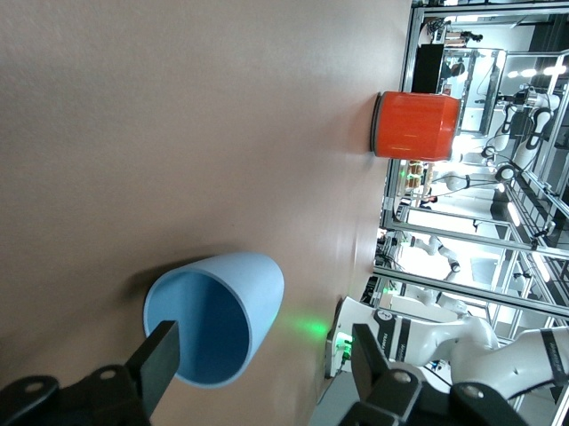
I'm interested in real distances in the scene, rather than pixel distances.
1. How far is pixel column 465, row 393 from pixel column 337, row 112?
54.2 cm
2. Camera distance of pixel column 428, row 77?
191.4 cm
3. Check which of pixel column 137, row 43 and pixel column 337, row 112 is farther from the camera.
Pixel column 337, row 112
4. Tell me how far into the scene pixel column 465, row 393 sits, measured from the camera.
9.9 cm
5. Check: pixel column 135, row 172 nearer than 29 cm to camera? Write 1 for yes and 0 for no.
1
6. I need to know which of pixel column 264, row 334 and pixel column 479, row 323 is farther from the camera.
Pixel column 479, row 323
